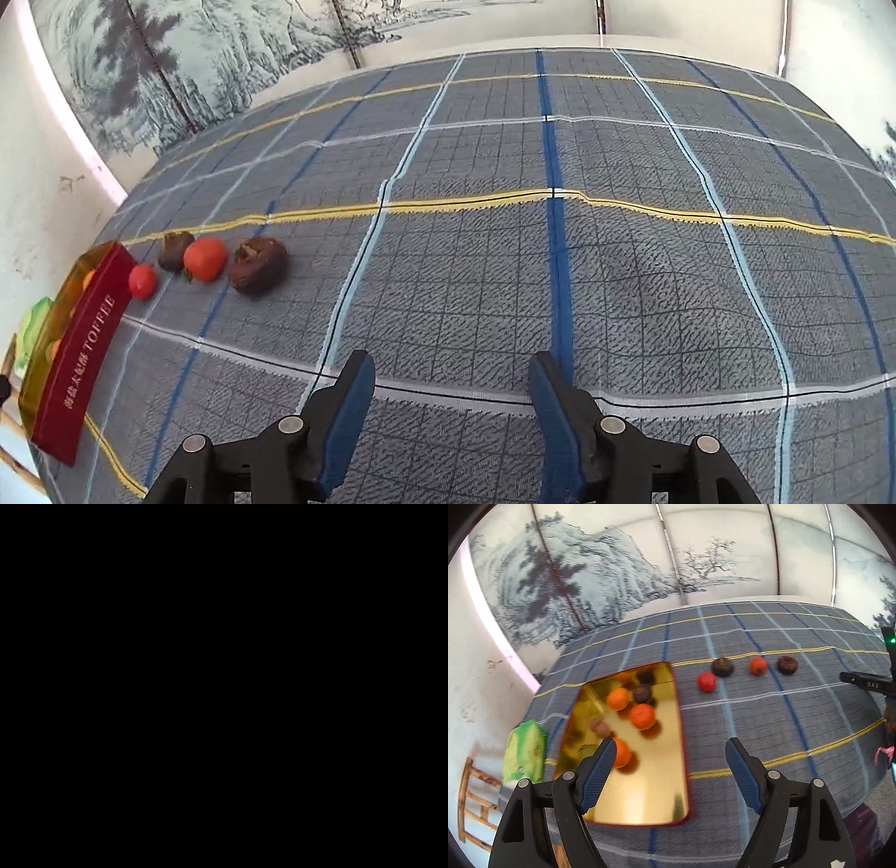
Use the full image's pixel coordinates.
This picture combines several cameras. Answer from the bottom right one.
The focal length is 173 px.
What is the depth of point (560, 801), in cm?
5.0
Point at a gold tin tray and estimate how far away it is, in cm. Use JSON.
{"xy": [644, 798], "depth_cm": 18.7}
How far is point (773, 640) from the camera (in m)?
0.34
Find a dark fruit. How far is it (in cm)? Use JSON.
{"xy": [642, 694], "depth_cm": 28.0}
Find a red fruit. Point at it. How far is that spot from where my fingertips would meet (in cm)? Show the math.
Where the fingertips would meet: pixel (670, 739), depth ≈ 13.1 cm
Red fruit: pixel (706, 681), depth ≈ 26.6 cm
Forward = object depth − fingertip depth = 26.6 − 13.1 = 13.5 cm
Right of the fingertips ≈ 5.6 cm
Down from the fingertips ≈ -5.4 cm
Straight-line distance = √(forward² + right² + down²) = √(13.5² + 5.6² + (-5.4)²) = 15.6 cm
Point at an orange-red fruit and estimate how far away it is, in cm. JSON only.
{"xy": [758, 666], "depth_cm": 26.3}
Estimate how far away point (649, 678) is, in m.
0.31
